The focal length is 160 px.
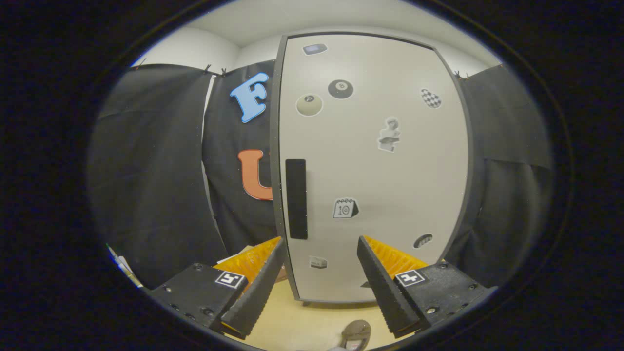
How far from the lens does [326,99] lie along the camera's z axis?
24.1cm

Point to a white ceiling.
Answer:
[253, 22]

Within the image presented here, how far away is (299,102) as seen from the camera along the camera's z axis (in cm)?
24.9

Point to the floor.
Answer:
[302, 324]

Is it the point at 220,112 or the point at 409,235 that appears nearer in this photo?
the point at 409,235

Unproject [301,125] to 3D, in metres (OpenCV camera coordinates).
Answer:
(-0.026, -0.101, 0.254)

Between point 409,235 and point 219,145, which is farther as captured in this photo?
point 219,145

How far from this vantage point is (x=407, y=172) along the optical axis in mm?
235

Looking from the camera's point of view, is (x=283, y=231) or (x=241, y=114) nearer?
(x=283, y=231)

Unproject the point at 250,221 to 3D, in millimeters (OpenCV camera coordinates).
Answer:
(-385, 296, 822)

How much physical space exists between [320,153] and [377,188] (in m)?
0.116

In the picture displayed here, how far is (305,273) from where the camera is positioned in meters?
0.297

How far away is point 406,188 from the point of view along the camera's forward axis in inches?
9.40

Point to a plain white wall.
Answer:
[190, 48]

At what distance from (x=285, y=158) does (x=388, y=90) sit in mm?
236

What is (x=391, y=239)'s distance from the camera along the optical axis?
25.5 cm

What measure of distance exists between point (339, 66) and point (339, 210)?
31.5 cm

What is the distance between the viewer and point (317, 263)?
28.7 cm

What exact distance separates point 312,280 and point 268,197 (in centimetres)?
58.1

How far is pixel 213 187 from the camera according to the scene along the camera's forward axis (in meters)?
0.830
